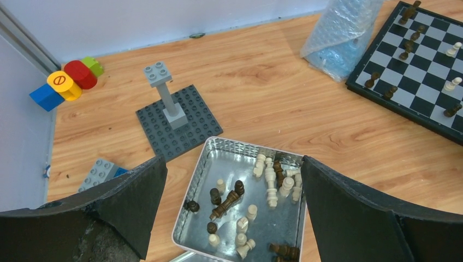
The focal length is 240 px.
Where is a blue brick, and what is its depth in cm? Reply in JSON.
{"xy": [47, 98], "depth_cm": 45.7}
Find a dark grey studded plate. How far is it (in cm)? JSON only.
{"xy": [171, 142], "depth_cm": 43.1}
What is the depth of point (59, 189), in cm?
40.5
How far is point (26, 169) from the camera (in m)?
0.41
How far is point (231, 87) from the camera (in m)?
0.49
